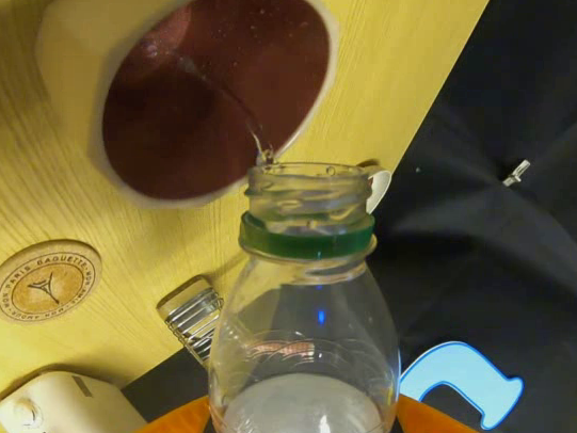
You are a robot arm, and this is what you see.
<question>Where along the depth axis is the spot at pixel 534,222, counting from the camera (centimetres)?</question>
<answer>83.6 cm.</answer>
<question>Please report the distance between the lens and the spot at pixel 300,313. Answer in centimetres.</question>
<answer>8.5 cm.</answer>
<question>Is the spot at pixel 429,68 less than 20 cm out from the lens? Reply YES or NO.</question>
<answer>NO.</answer>
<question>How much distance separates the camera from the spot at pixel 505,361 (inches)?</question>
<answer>24.6 in.</answer>
